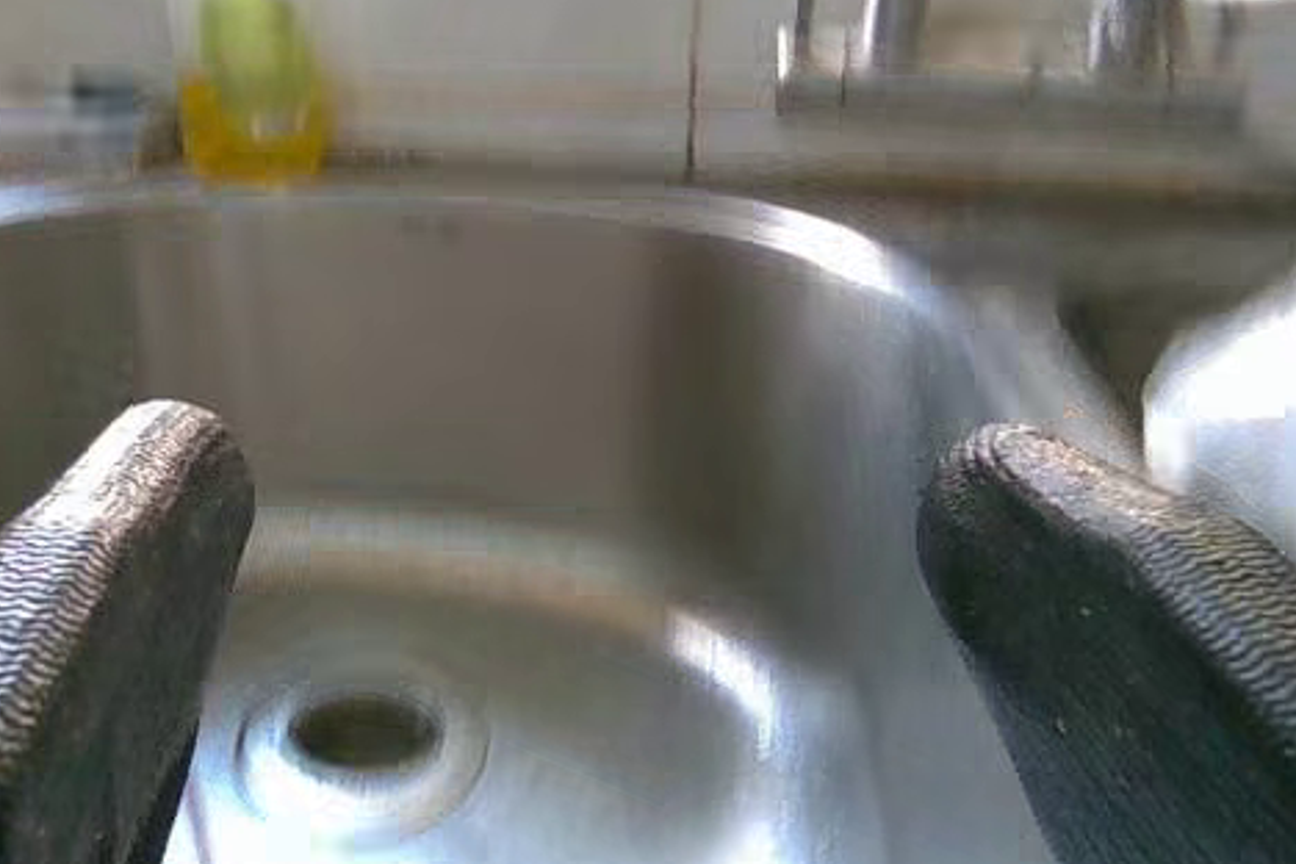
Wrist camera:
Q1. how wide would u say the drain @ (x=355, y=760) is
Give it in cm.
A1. I'd put it at 9.9cm.

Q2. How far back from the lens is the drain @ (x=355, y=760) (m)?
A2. Estimated at 0.462m.

